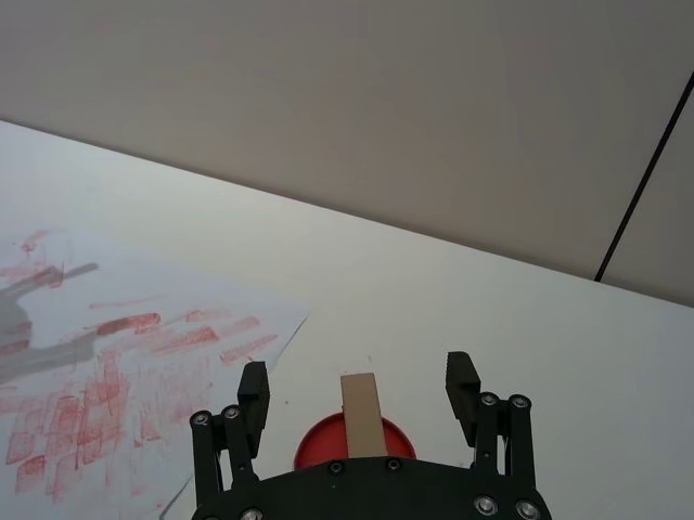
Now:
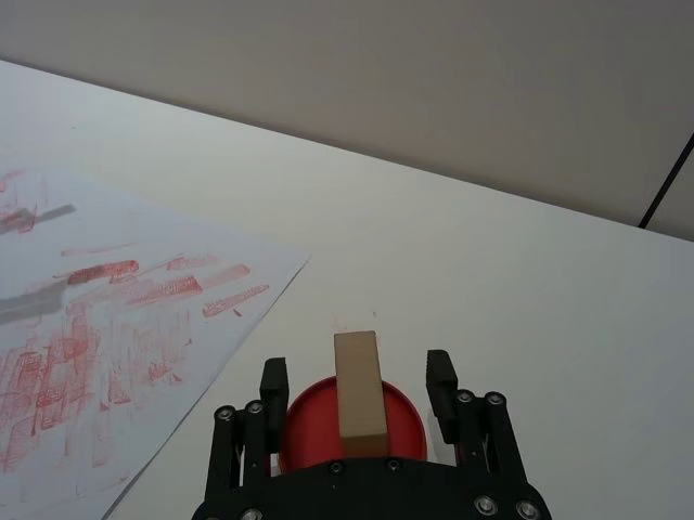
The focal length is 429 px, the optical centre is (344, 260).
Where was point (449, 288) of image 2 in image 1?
[435, 336]
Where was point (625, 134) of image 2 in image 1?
[576, 204]
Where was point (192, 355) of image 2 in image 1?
[213, 397]
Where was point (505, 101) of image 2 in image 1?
[477, 175]
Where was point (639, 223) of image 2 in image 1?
[594, 277]
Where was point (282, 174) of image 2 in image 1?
[284, 235]
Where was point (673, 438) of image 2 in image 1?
[627, 461]
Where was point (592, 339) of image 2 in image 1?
[558, 378]
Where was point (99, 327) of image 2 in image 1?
[128, 373]
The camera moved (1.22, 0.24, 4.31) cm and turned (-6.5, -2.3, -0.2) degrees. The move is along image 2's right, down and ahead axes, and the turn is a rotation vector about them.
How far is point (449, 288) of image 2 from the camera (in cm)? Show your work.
Match in image 1: (435, 336)
Lens distortion: small
Without the rotation = (435, 336) rotated by (6.5, 2.3, 0.2) degrees = (452, 287)
Disparity in x = 452 − 449 = 3 px, too small to triangulate
Depth by eye ≈ 27.9 cm
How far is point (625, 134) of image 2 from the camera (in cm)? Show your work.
Match in image 1: (576, 204)
Lens distortion: small
Without the rotation = (576, 204) rotated by (6.5, 2.3, 0.2) degrees = (604, 152)
Disparity in x = 604 − 625 = -21 px
Pixels from centre = 604 − 344 = 260 px
Depth = (focal length × move right − pixels from centre × move ahead) ÷ disparity = (429 × 1.22 − 260 × 4.31) ÷ (-21) = (523.38 − 1120.6) ÷ (-21) = -597.22 ÷ (-21) = 28.4 cm
